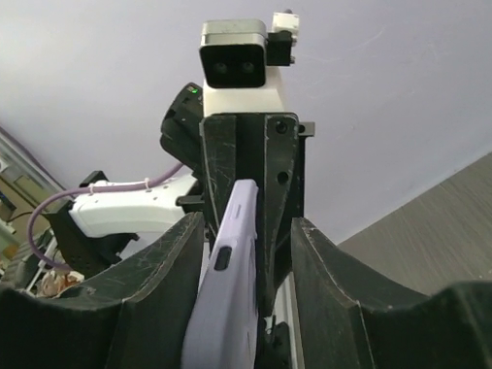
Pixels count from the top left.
Input: Give the straight-line distance between the lilac case at (222,329) and the tool tip.
Output: roughly 4.6 centimetres
